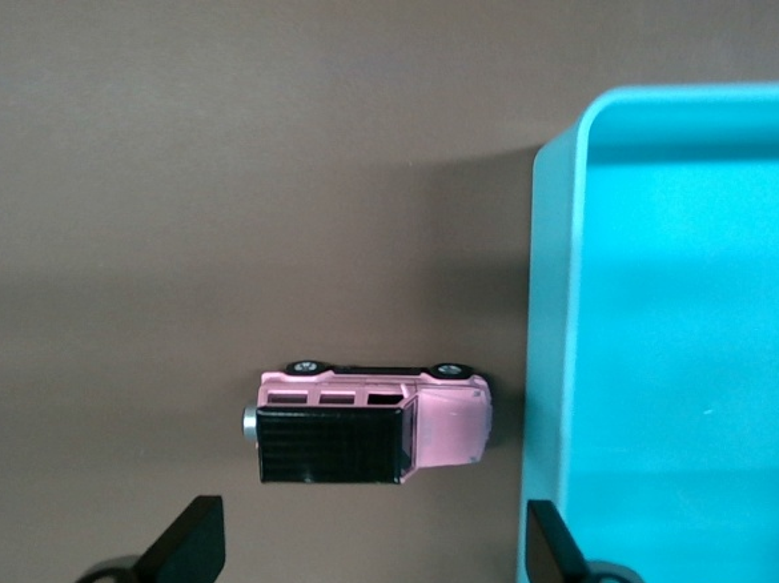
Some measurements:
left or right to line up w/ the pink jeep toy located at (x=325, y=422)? left
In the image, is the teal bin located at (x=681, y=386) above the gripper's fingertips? yes
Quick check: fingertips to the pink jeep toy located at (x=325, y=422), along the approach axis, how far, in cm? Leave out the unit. 9.0
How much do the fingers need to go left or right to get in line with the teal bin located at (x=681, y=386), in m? right: 0.171
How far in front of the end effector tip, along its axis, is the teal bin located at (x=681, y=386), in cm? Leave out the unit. 14.0
